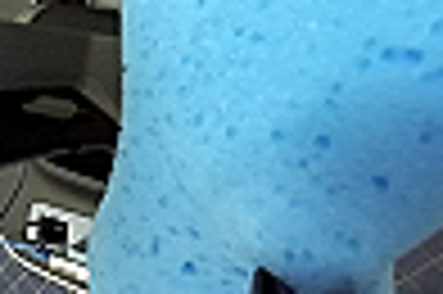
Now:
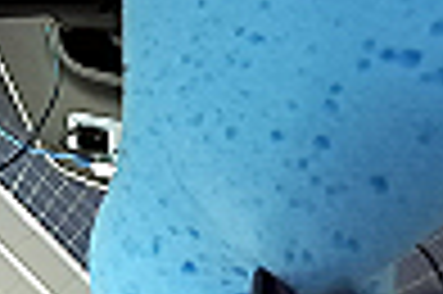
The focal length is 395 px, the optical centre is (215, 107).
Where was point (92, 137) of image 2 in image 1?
[52, 228]
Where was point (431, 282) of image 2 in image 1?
out of view
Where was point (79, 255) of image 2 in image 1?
out of view
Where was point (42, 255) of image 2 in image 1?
out of view
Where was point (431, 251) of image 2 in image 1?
out of view
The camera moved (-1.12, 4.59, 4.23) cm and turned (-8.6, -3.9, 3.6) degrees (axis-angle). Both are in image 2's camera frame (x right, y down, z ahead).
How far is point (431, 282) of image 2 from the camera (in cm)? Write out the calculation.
In image 1: out of view, so can't triangulate
Depth ≈ 67.5 cm
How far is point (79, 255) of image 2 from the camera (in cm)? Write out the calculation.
In image 1: out of view, so can't triangulate
Depth ≈ 105.1 cm
